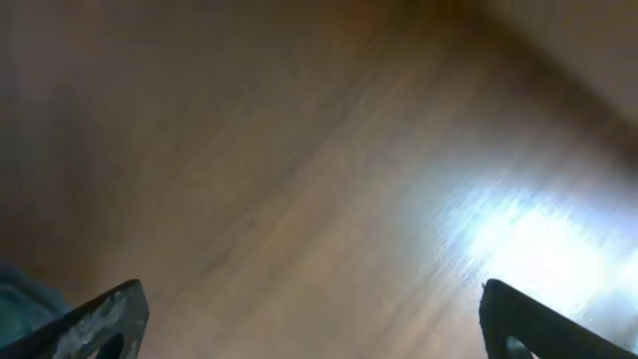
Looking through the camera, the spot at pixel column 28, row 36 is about 365 mm away.
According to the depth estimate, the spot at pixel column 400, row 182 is 382 mm from the camera.
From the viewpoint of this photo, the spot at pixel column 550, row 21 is 378 mm away.
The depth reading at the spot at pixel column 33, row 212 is 368 mm.
